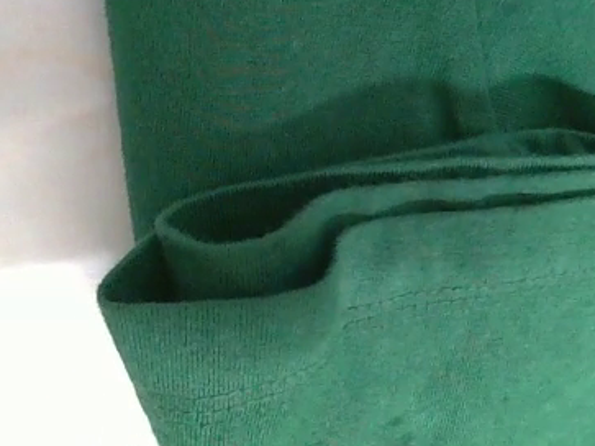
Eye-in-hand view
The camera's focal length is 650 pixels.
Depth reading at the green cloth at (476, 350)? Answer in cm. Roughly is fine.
13
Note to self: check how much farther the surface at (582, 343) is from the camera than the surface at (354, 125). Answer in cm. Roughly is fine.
3
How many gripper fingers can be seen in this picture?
None are visible.
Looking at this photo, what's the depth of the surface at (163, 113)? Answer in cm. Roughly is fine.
10
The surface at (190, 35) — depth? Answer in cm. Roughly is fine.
10
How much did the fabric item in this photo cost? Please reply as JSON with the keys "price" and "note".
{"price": null, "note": "The photo doesn't show what the fabric item cost, so I can't tell."}
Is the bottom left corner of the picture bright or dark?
Very bright, almost pure white.
